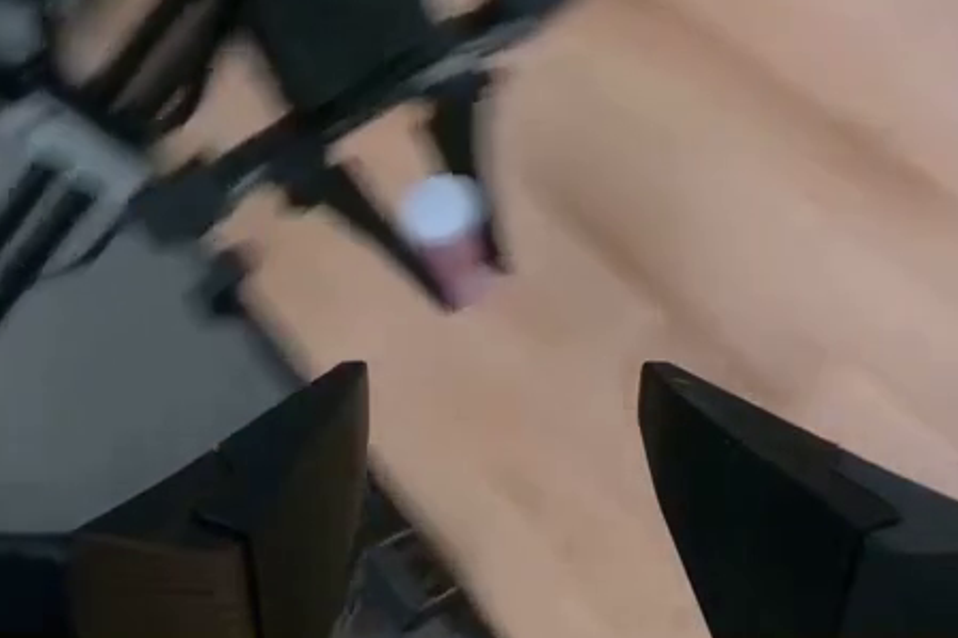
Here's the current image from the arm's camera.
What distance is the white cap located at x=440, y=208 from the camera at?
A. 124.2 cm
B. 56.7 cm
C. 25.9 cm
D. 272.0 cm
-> C
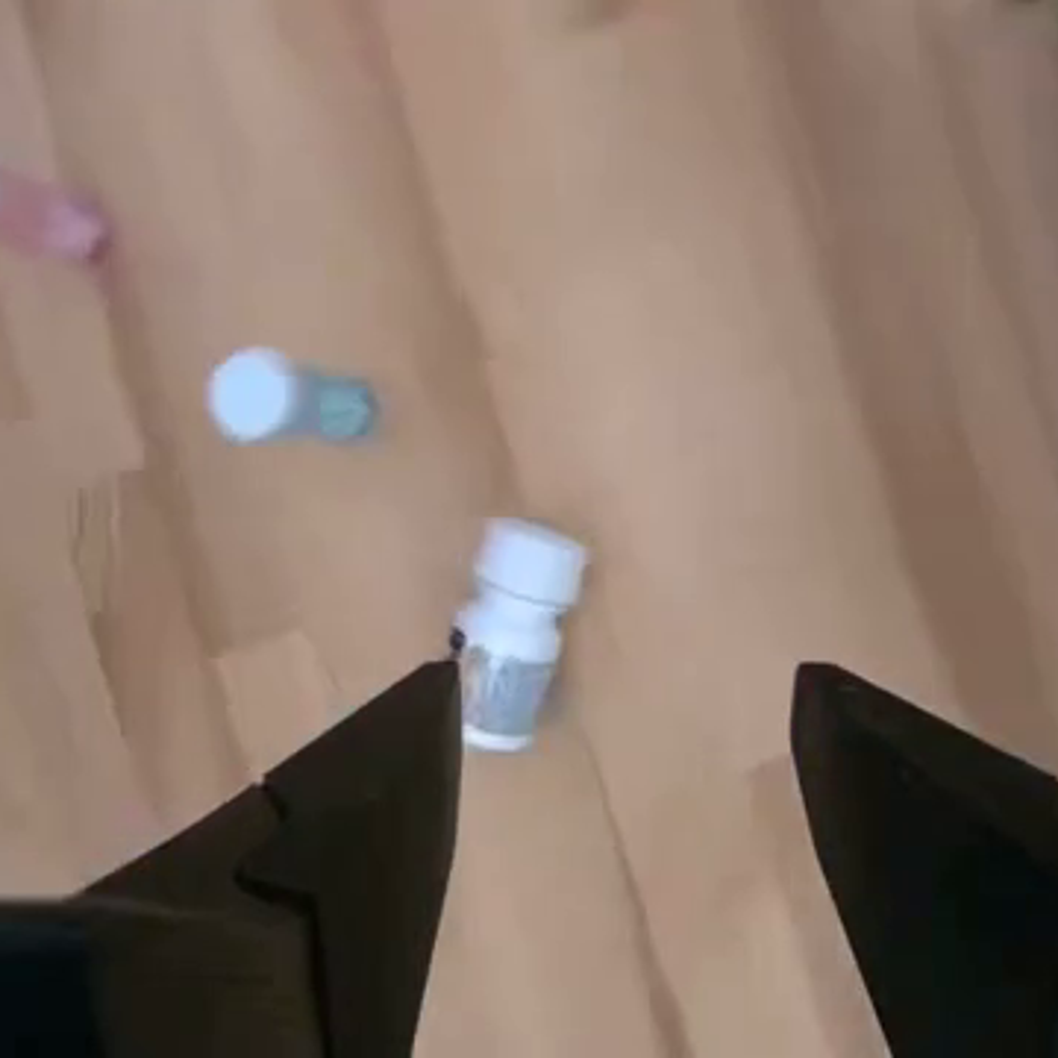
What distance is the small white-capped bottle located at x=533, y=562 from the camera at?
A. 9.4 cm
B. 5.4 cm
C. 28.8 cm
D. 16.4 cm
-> C
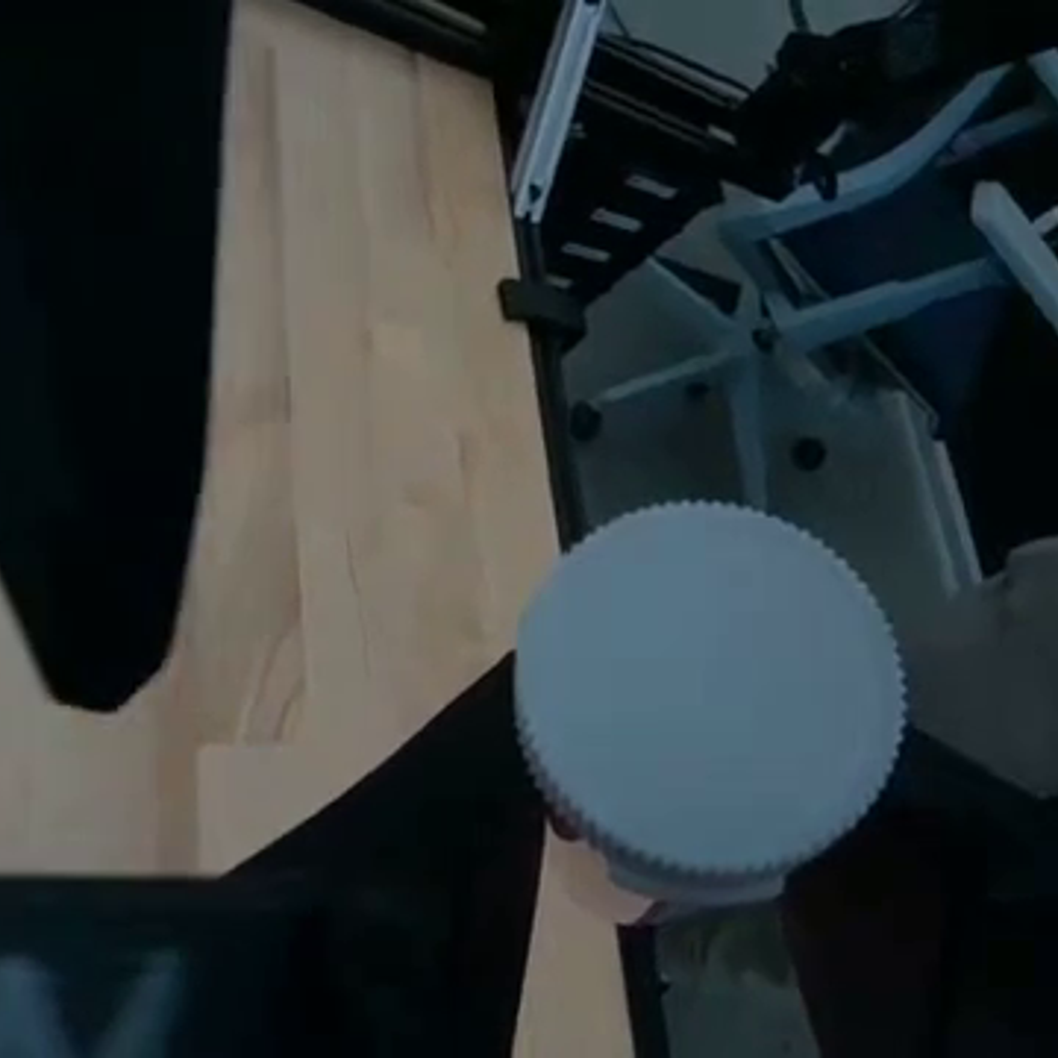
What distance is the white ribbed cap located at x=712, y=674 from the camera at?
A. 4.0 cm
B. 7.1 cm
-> B
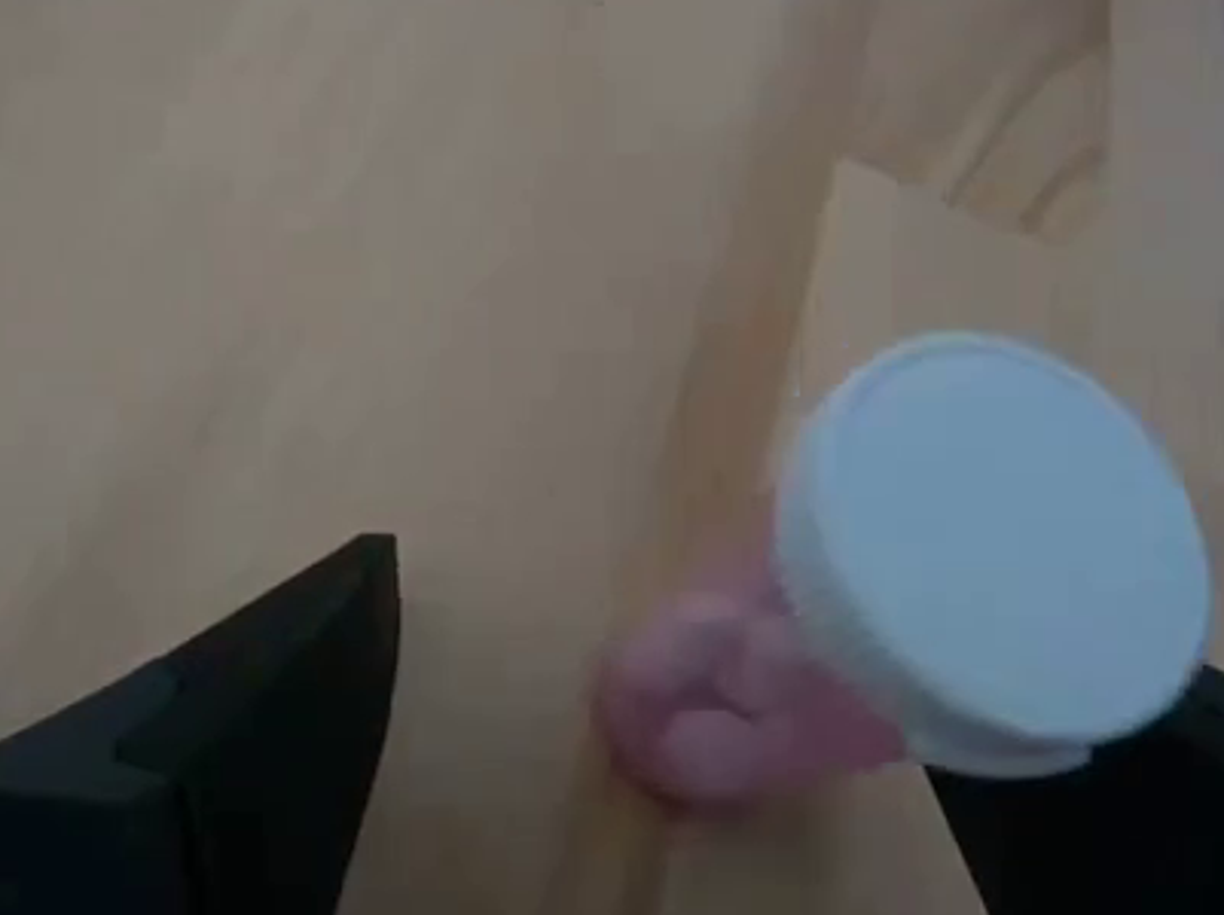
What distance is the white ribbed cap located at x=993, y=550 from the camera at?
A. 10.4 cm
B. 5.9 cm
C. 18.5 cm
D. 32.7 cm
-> B
